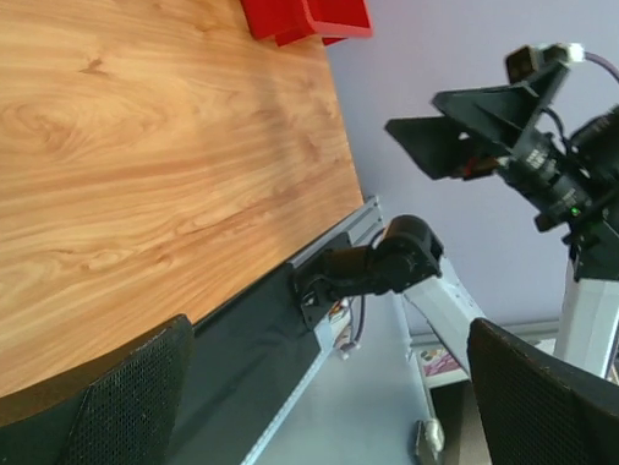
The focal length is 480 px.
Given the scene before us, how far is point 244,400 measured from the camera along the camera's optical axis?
0.421 metres

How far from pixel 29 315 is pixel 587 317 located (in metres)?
0.491

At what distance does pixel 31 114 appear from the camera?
296 mm

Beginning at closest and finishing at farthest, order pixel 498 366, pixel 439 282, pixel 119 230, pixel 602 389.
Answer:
pixel 602 389
pixel 498 366
pixel 119 230
pixel 439 282

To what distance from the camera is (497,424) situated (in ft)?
0.384

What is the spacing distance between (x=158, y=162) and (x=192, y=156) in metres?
0.046

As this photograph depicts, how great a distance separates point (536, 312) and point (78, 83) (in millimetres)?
818

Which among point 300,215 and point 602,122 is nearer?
point 602,122

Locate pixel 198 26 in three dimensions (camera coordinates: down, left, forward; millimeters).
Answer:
(-200, 107, 475)

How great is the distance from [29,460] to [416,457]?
881 millimetres

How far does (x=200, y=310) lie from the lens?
40.2 centimetres

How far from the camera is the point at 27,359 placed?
265mm

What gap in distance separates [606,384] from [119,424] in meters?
0.096

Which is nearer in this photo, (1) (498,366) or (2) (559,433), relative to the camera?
(2) (559,433)

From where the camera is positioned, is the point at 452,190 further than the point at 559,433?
Yes

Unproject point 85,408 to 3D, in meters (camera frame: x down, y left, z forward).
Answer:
(0.031, 0.040, 0.085)

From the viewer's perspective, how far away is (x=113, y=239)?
334 mm

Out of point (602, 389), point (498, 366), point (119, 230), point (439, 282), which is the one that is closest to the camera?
point (602, 389)

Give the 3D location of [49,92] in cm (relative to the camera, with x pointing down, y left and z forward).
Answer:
(-8.8, 16.4, 31.1)

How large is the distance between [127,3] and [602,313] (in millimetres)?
523

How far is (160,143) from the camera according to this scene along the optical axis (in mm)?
396

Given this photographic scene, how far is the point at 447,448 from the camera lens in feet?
3.289

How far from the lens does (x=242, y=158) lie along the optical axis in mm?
504
